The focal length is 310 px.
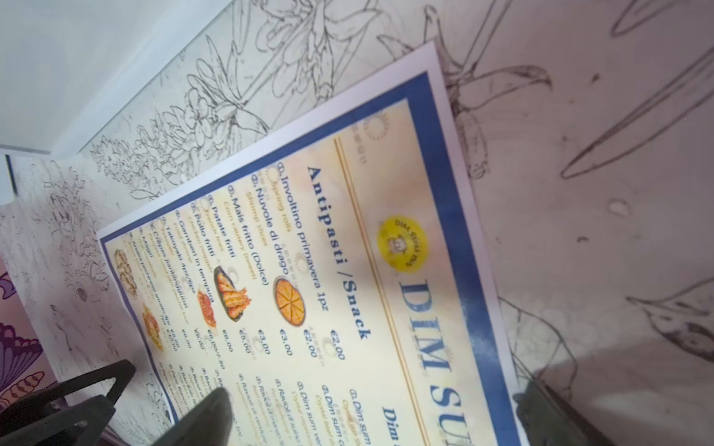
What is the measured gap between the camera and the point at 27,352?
0.595 meters

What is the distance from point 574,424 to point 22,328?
0.848 metres

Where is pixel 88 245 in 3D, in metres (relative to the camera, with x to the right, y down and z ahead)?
(-0.231, 0.019, 0.284)

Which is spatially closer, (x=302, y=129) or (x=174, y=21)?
(x=302, y=129)

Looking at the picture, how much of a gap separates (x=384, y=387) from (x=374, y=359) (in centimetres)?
1.2

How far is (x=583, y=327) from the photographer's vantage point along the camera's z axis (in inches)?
3.04

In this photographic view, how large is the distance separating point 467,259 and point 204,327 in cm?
17.7

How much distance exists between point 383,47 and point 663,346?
4.05 inches

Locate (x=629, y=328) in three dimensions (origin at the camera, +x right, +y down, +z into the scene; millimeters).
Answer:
(68, 24, 71)

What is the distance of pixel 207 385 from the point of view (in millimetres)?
221

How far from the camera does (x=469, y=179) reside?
8.6cm

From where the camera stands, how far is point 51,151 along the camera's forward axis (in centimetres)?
23.5

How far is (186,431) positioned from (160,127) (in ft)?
0.484

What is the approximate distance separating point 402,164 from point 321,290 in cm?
6.4

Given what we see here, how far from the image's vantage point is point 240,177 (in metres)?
0.144

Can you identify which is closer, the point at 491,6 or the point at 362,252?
the point at 491,6

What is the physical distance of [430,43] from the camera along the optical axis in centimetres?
8.4

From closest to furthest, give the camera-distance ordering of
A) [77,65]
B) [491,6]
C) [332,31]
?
1. [491,6]
2. [332,31]
3. [77,65]

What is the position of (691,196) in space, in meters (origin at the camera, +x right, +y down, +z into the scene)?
(0.071, -0.005, 0.060)

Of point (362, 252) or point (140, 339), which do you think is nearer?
point (362, 252)

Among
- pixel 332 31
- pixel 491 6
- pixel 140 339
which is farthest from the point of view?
pixel 140 339

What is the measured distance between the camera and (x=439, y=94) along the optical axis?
85 mm

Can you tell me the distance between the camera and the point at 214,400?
0.090 meters
